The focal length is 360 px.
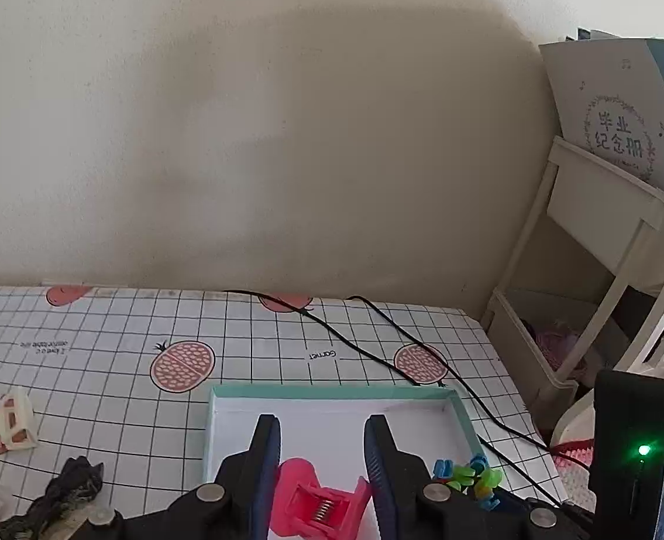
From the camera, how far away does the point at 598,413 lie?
0.261 feet

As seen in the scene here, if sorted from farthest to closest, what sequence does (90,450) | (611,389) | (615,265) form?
(615,265)
(90,450)
(611,389)

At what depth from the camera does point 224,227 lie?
46.8 cm

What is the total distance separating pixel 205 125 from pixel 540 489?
0.537 m

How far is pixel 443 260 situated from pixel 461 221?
2.82 inches

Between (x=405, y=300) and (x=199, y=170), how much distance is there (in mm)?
366

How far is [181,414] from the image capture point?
0.896 ft

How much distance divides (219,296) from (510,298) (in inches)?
18.05

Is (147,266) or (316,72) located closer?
(316,72)

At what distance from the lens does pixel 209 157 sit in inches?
16.36

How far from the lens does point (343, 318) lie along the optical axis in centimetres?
42.9

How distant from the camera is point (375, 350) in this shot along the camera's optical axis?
392 mm

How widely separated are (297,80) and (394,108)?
4.73 inches

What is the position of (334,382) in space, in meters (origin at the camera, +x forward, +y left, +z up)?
(0.341, -0.003, -0.110)

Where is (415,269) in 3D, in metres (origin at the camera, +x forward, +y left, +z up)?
(0.545, -0.128, 0.002)

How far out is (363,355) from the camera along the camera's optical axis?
38.3cm

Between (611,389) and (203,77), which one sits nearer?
(611,389)

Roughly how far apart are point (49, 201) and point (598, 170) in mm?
724

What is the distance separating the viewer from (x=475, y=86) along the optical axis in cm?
39.8

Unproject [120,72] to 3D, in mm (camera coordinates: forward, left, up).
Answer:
(331, 245, 252)

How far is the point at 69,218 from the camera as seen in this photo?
41.1 centimetres

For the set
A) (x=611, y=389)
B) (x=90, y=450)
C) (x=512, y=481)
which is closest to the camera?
(x=611, y=389)

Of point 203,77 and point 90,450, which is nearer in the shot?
point 90,450
